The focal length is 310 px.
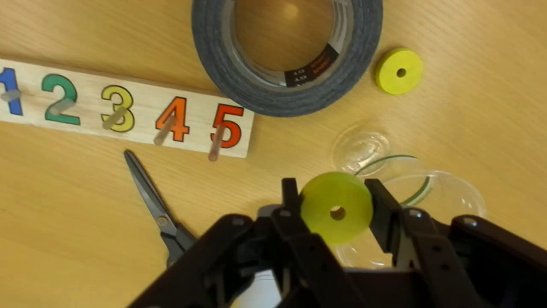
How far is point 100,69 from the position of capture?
10.02 inches

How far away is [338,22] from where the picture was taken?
8.81 inches

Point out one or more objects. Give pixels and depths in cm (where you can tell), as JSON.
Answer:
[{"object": "round yellow block", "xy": [336, 197], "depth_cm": 14.4}, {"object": "clear cup", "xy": [421, 194]}]

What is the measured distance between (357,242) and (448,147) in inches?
5.42

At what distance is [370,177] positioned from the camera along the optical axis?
0.999ft

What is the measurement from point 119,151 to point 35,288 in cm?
23.1

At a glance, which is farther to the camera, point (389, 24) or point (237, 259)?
point (389, 24)

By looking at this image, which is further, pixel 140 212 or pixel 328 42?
pixel 140 212

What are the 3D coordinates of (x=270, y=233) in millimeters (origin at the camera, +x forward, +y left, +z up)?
(121, 2, -30)

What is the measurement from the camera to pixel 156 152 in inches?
11.49

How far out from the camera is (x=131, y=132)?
0.889 feet

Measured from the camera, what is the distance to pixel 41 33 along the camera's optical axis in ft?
0.79

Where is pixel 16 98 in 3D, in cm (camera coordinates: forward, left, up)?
(25.7, 21.1, 4.7)

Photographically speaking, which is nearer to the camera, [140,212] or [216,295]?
[216,295]

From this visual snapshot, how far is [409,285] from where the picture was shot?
9.0cm

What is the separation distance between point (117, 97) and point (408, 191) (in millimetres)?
283

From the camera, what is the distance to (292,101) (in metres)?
0.22

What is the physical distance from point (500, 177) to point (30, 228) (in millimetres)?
485
